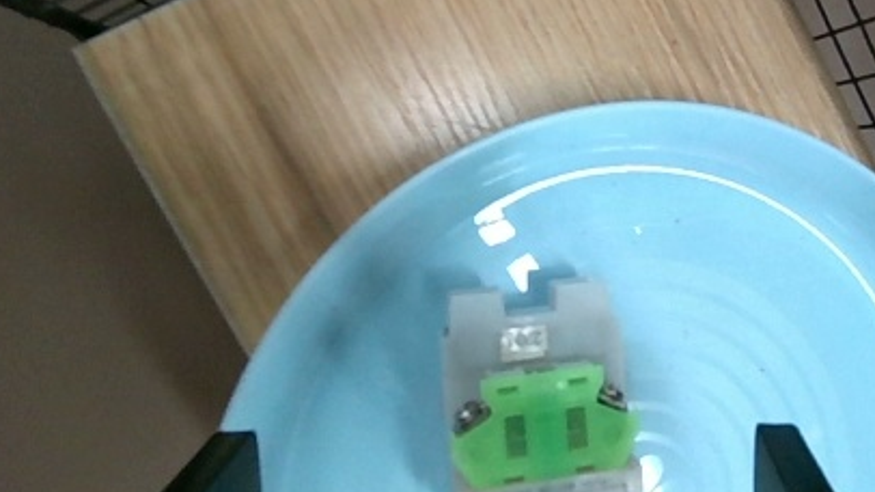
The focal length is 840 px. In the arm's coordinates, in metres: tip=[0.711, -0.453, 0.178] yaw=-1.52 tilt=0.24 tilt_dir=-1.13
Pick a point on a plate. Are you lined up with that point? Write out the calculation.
Plate: at (785, 292)
Where the gripper would land: (512, 446)
Error right in the picture ≈ 0.072 m
Error up in the picture ≈ 0.022 m
Picture right, in the arm's axes = (cos(yaw), sin(yaw)) = (cos(-1.52), sin(-1.52)) = (0.051, -0.999)
Picture up, in the arm's axes = (-sin(yaw), cos(yaw)) = (0.999, 0.051)
Move = error right × picture right + error up × picture up = 0.072 × (0.051, -0.999) + 0.022 × (0.999, 0.051) = (0.026, -0.071) m
Goal = tip + move = (0.711, -0.453) + (0.026, -0.071) = (0.737, -0.524) m
Distance to move = √(0.026² + (-0.071)²) = 0.076 m
Lined up (within 0.02 m)? 0.076 ≥ 0.02, so no
